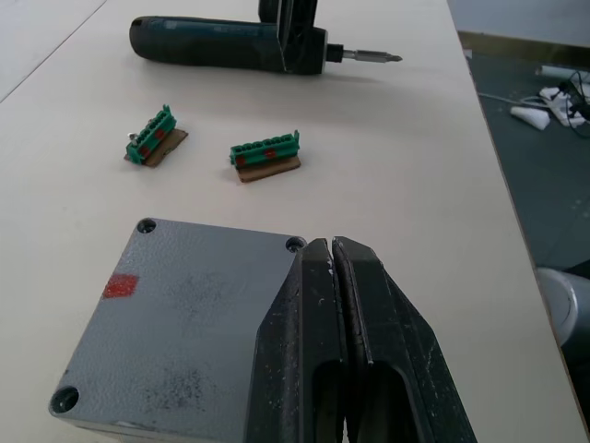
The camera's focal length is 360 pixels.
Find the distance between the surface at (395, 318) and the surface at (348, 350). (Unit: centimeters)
1.0 cm.
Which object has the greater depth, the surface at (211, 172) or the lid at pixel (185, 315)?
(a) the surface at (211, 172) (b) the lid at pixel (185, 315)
(a)
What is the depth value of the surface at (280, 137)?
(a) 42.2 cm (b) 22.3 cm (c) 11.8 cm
(b)
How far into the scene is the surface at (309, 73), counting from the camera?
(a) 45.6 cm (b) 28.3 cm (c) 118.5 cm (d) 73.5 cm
(b)
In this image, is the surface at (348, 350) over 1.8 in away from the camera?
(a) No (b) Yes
(b)
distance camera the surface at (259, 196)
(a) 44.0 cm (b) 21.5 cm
(b)
